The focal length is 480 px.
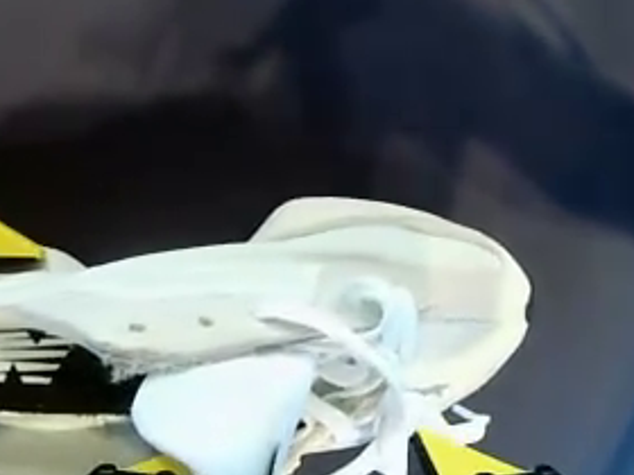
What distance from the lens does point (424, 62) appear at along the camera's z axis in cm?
22.9

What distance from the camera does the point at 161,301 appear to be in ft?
0.38

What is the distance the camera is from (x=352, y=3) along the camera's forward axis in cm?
21.4

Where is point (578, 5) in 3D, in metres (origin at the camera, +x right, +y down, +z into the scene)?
(0.176, -0.160, 0.261)

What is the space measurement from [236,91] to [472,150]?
127 millimetres

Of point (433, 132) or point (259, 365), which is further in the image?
point (433, 132)

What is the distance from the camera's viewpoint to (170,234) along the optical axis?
0.20m

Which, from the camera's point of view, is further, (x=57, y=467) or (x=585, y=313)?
(x=585, y=313)

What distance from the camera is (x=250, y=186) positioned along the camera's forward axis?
210 mm

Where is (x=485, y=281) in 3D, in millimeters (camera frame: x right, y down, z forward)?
(69, 18, 187)

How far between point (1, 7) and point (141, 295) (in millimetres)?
161

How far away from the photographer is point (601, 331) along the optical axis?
299mm

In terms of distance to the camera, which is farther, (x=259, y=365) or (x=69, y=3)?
(x=69, y=3)

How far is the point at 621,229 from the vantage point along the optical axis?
0.965 ft

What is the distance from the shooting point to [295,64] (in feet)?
0.69

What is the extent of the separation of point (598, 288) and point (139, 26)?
0.32m

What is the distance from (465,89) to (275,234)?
129 mm

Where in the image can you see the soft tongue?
[241, 451]
